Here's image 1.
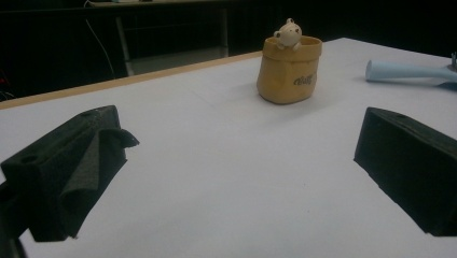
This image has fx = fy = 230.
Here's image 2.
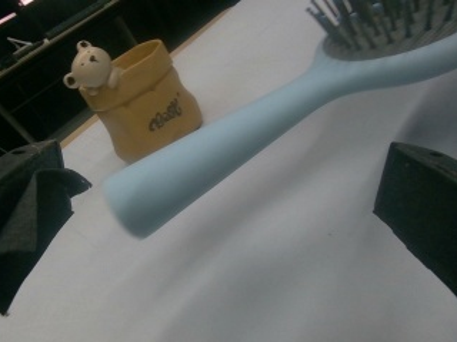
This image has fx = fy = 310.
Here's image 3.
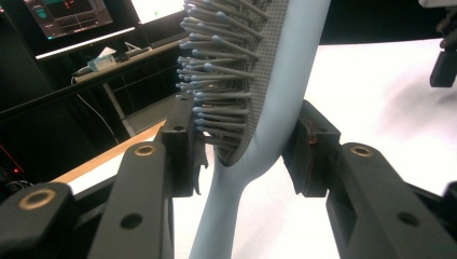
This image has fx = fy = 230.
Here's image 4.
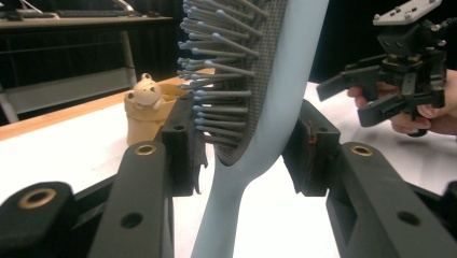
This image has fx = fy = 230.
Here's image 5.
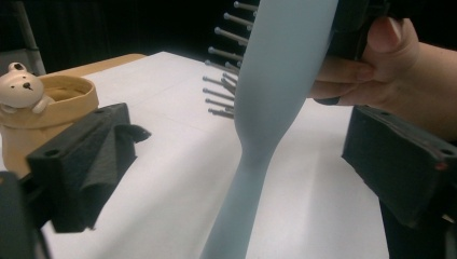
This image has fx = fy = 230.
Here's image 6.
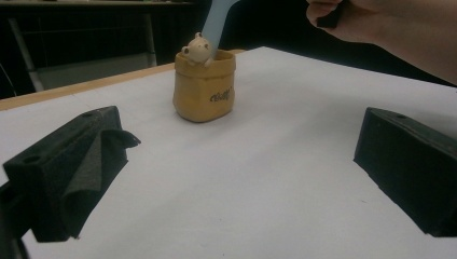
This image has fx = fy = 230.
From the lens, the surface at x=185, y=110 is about 0.396 metres away.
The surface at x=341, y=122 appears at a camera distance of 0.424 metres.
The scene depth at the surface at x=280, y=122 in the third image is 0.089 metres.
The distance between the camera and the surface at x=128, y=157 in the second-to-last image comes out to 0.091 metres.
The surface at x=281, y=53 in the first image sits 0.393 metres from the camera.
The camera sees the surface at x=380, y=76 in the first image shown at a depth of 0.517 metres.
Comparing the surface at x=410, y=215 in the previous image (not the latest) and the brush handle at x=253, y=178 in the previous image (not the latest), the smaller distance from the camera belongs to the surface at x=410, y=215 in the previous image (not the latest).
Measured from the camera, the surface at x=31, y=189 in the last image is 0.058 metres away.
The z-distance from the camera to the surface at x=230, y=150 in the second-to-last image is 0.405 metres.
